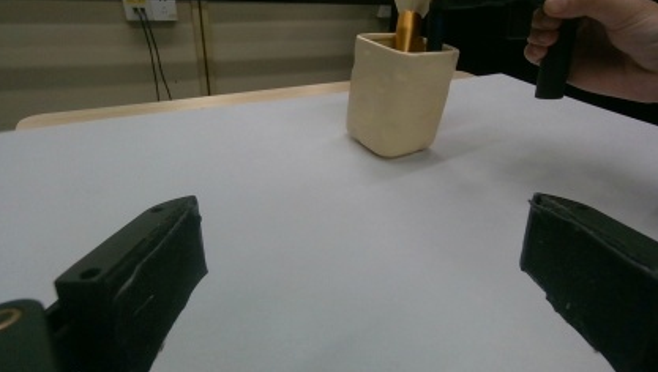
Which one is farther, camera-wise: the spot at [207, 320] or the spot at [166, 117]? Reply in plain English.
The farther one is the spot at [166, 117].

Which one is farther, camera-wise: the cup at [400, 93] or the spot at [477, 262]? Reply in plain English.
The farther one is the cup at [400, 93].

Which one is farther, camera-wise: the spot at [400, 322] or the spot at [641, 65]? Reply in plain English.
The farther one is the spot at [641, 65].

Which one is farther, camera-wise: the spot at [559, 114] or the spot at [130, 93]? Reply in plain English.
The farther one is the spot at [130, 93].

